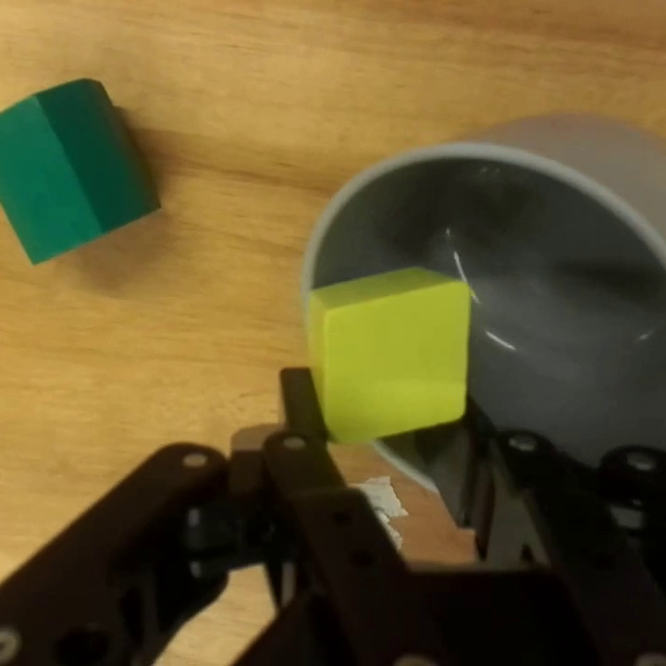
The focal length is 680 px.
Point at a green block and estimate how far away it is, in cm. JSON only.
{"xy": [61, 165], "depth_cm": 17.1}
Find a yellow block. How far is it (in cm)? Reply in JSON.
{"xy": [390, 317], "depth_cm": 12.8}
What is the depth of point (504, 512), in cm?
11.4
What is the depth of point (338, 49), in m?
0.191
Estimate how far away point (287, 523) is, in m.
0.104
